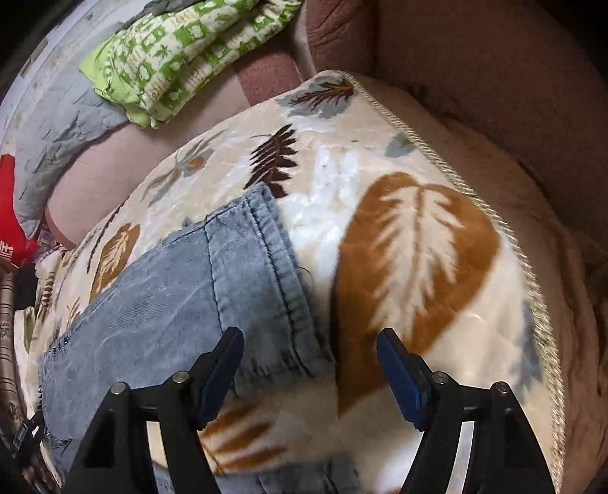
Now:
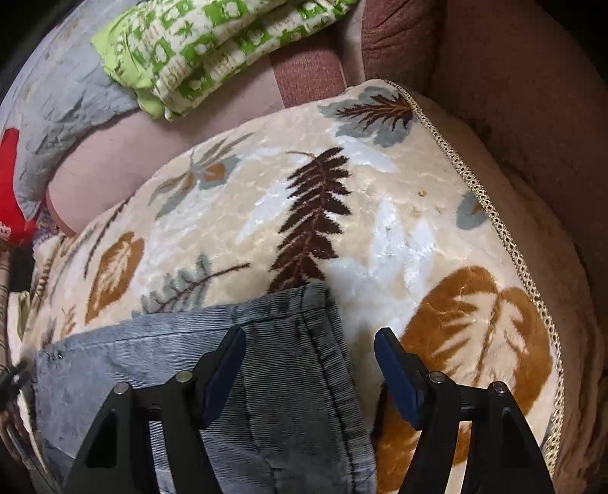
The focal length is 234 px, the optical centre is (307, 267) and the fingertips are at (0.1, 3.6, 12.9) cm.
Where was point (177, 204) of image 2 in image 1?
[166, 191]
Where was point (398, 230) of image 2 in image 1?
[331, 164]
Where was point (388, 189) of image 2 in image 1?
[324, 141]
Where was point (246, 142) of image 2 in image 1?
[219, 137]
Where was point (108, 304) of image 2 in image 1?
[110, 282]
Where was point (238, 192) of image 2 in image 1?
[213, 171]
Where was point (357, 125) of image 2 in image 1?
[307, 107]
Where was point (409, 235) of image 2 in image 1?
[339, 165]
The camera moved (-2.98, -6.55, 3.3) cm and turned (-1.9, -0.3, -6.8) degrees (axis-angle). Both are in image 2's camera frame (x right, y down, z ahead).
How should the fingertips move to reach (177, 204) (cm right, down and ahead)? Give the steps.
In image 1: (166, 191)
Lens distortion: too large to triangulate
Depth by eye ≈ 24.7 cm
Right of the camera ≈ -16.0 cm
Down from the camera ≈ -7.8 cm
Offset = (right, down, depth) − fingertips = (-16.0, -7.8, 24.7) − (0.1, 3.6, 12.9) = (-16.1, -11.4, 11.8) cm
Between the fingers? no
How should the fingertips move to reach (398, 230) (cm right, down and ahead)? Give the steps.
In image 1: (331, 164)
Lens distortion: too large to triangulate
Depth by eye ≈ 15.3 cm
Right of the camera ≈ 6.3 cm
Down from the camera ≈ -2.6 cm
Offset = (right, down, depth) − fingertips = (6.3, -2.6, 15.3) − (0.1, 3.6, 12.9) = (6.2, -6.2, 2.4) cm
Between the fingers? no
